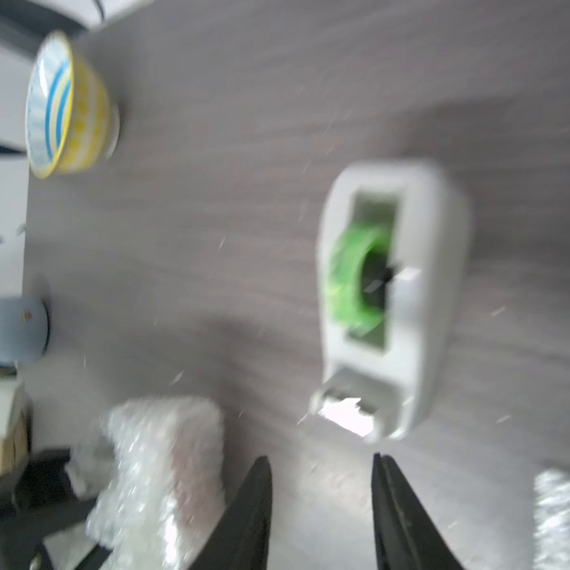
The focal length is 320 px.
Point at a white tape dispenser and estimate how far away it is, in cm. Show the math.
Position in the image: (392, 296)
Edge pixels: (360, 436), (408, 159)
Size in pixels = sqrt((408 - 360)**2 + (436 - 159)**2) = 281 px
True size ~ 11.3 cm
Depth = focal length * true size / size in pixels = 320 * 11.3 / 281 = 12.9 cm
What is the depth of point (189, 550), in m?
0.184
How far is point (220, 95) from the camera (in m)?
0.267
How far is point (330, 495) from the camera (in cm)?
19.9
